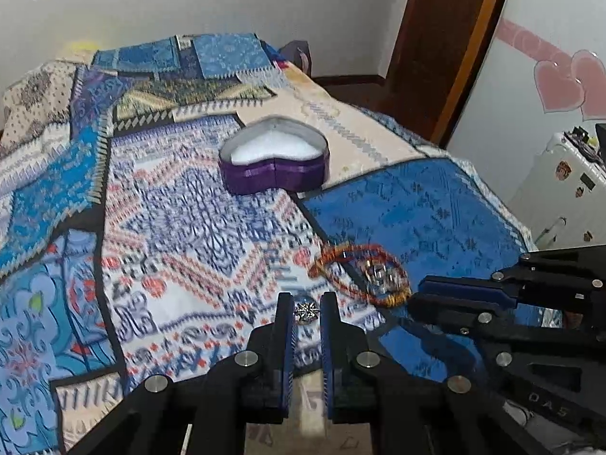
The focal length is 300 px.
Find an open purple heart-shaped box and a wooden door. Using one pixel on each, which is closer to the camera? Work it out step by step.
Open purple heart-shaped box: pixel (275, 161), depth ≈ 24.9 cm
Wooden door: pixel (447, 25), depth ≈ 142.6 cm
Depths: 24.9 < 142.6
Closer to the camera: open purple heart-shaped box
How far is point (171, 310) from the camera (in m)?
0.157
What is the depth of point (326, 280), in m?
0.201
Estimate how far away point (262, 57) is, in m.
0.720
